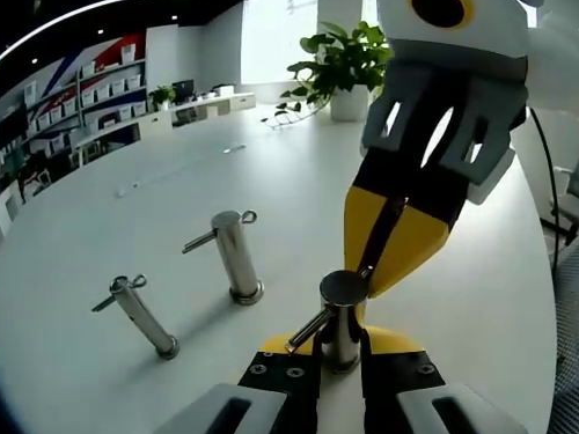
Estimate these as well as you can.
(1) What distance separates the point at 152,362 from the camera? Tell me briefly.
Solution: Somewhere near 5 inches.
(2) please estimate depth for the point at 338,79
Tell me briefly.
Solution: Close to 25 inches.
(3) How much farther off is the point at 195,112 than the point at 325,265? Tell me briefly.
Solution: Depth difference is 140 inches.
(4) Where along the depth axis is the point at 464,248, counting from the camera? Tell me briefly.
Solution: About 8 inches from the camera.
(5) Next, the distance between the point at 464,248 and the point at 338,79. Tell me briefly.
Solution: Looks like 25 inches.
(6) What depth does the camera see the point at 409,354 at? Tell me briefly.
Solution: Somewhere near 3 inches.
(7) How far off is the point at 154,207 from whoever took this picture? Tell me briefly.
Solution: 12 inches.
